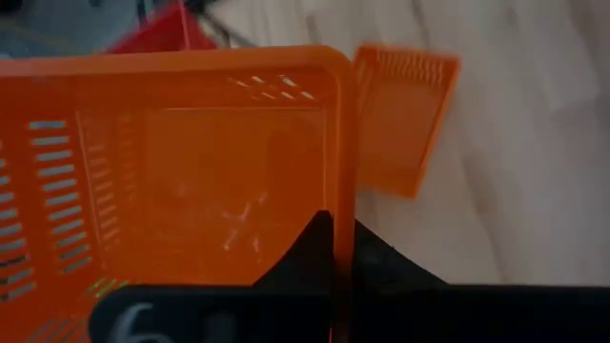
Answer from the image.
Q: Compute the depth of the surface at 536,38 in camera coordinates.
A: Maybe 325 mm.
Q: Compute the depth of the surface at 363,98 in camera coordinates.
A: Maybe 391 mm.
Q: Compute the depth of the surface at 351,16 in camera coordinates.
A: Maybe 419 mm.
